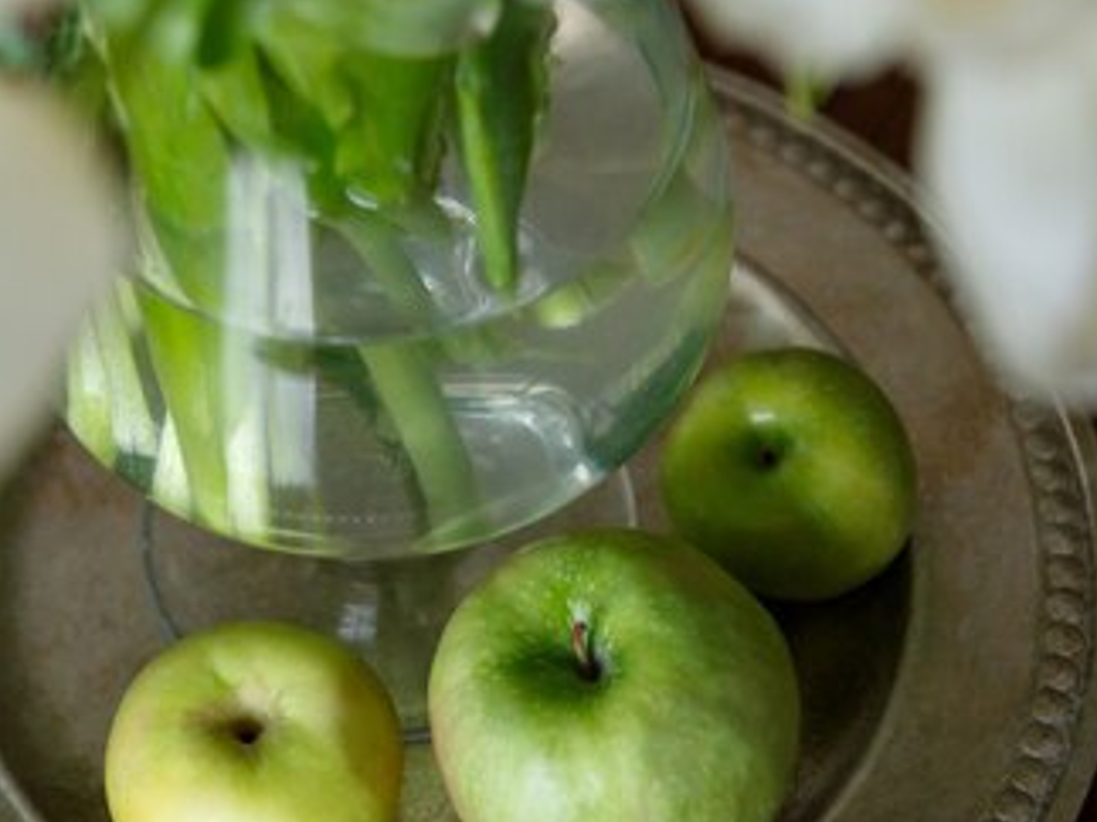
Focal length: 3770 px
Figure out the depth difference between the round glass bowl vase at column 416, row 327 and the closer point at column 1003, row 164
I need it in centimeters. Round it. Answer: Seen from the camera, the round glass bowl vase at column 416, row 327 lies further off than the point at column 1003, row 164 by about 21 cm.
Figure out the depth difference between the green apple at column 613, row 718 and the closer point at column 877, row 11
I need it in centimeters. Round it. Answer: Seen from the camera, the green apple at column 613, row 718 lies further off than the point at column 877, row 11 by about 22 cm.
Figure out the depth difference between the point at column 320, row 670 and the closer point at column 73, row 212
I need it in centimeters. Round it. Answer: Seen from the camera, the point at column 320, row 670 lies further off than the point at column 73, row 212 by about 25 cm.
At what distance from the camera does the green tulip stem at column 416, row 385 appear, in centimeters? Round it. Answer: In camera coordinates, the green tulip stem at column 416, row 385 has a depth of 79 cm.
